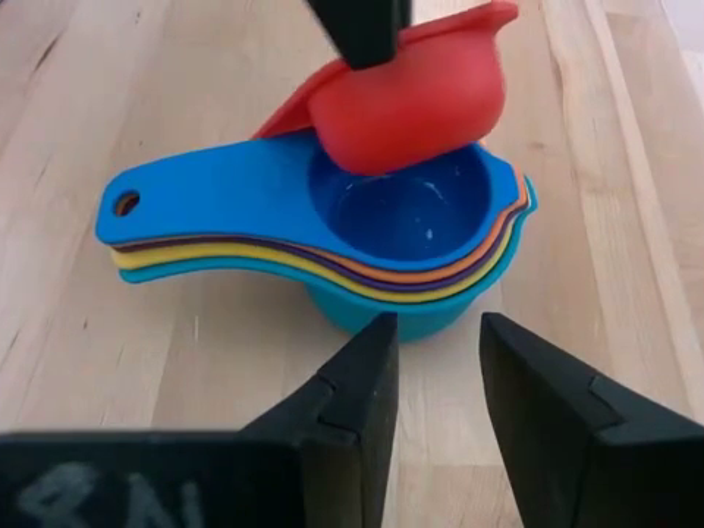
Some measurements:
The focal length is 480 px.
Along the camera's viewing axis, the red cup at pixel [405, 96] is 125 mm out.
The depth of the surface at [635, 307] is 211 mm.
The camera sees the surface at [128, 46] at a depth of 274 mm.
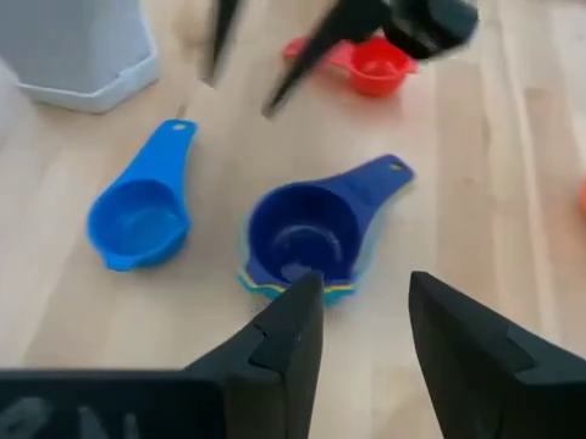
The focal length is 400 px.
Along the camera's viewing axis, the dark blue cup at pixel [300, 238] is 302 mm out.
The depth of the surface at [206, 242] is 320 mm.
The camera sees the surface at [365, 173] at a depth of 281 mm.
